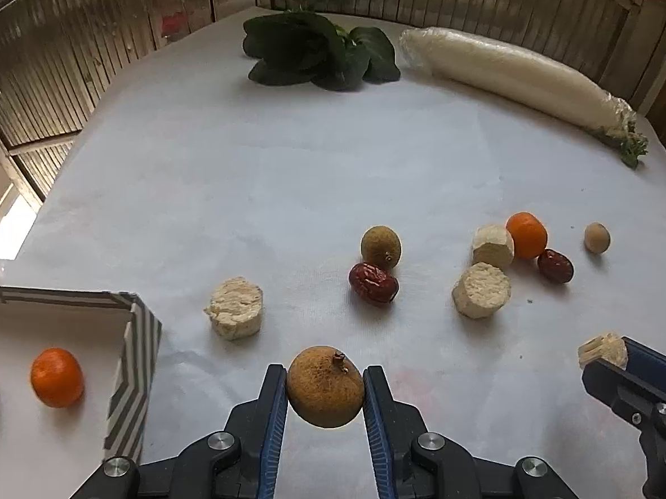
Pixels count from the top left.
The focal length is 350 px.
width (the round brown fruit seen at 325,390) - 2.5 centimeters
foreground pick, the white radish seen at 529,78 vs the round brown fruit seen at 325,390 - The round brown fruit
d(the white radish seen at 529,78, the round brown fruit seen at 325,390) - 38.9 centimeters
